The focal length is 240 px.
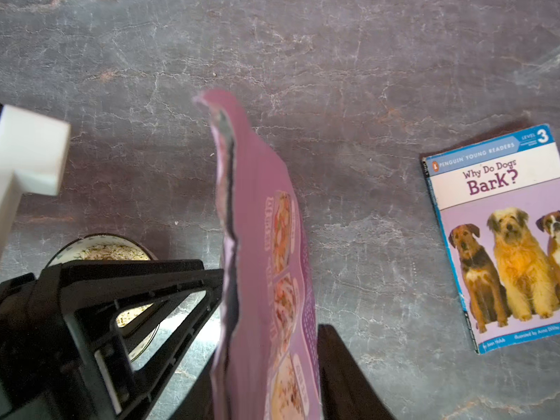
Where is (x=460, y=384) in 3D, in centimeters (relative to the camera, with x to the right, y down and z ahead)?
(21.5, 19.4, 28.8)

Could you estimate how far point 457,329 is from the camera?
0.957 ft

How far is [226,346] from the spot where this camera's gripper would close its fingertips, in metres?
0.032

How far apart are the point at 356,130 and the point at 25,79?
414mm

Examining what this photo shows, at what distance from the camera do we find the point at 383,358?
0.285 m

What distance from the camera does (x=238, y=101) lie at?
11.56 inches

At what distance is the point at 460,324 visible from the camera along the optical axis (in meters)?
0.292

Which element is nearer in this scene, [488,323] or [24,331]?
[24,331]

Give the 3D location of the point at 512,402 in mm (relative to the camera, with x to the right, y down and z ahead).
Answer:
(277, 215, 290)

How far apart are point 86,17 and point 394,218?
0.453 meters

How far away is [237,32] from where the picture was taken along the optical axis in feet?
0.982

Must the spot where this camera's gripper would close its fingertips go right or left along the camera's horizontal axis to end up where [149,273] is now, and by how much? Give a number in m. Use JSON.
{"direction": "left", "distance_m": 0.084}

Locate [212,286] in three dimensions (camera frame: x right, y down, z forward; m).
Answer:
(-0.041, 0.043, 0.142)

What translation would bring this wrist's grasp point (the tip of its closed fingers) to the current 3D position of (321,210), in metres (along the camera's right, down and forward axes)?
(0.051, -0.049, 0.195)

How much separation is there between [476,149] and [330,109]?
18.6 centimetres

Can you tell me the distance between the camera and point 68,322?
0.086 m

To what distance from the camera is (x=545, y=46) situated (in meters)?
0.322

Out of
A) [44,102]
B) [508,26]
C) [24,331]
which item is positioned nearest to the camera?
[24,331]

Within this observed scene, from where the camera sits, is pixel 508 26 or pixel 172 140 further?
pixel 508 26

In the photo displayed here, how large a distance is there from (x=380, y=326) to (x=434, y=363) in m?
0.077

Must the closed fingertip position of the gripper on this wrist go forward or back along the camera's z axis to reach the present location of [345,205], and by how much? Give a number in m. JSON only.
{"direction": "forward", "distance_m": 0.197}

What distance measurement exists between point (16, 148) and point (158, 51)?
0.867 feet

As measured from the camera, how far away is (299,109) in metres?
0.298

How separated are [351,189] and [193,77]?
0.782 feet

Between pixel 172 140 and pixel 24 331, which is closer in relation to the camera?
pixel 24 331

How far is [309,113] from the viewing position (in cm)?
29.8

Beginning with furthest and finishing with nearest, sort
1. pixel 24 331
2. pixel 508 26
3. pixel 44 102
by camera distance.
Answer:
pixel 508 26, pixel 44 102, pixel 24 331
